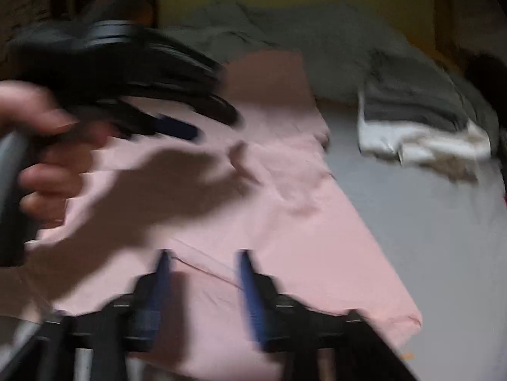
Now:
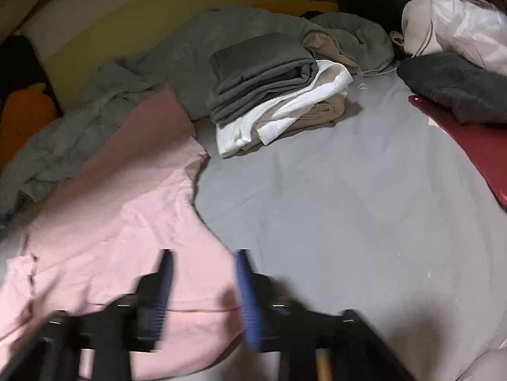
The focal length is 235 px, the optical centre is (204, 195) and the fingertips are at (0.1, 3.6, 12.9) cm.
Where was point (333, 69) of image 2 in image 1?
[477, 136]
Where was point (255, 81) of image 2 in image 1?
[419, 101]
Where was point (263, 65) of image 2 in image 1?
[426, 91]
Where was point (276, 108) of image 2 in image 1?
[426, 137]
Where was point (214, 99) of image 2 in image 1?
[375, 92]
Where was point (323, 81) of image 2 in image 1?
[466, 140]
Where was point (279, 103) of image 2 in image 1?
[429, 135]
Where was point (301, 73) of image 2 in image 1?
[455, 121]
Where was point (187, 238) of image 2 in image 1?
[330, 216]
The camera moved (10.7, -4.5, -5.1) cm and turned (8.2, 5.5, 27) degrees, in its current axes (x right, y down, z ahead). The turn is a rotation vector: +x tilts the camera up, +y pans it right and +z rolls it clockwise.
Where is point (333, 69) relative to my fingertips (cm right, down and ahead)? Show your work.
Match in image 1: (477, 136)
Lens distortion: too large to triangulate
Depth by eye: about 21.6 cm
Right of the camera: about 15.3 cm
Down from the camera: about -14.8 cm
From the fingertips = (right, down, depth) - fingertips = (15.3, -14.8, 21.6) - (0.1, 3.6, 12.9) = (15.2, -18.4, 8.7) cm
Between the fingers? no
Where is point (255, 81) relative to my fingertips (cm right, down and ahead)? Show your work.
Match in image 1: (419, 101)
Lens distortion: too large to triangulate
Depth by eye: about 27.0 cm
Right of the camera: about 6.6 cm
Down from the camera: about -14.5 cm
From the fingertips = (right, down, depth) - fingertips = (6.6, -14.5, 27.0) - (0.1, 3.6, 12.9) = (6.5, -18.1, 14.1) cm
Between the fingers? no
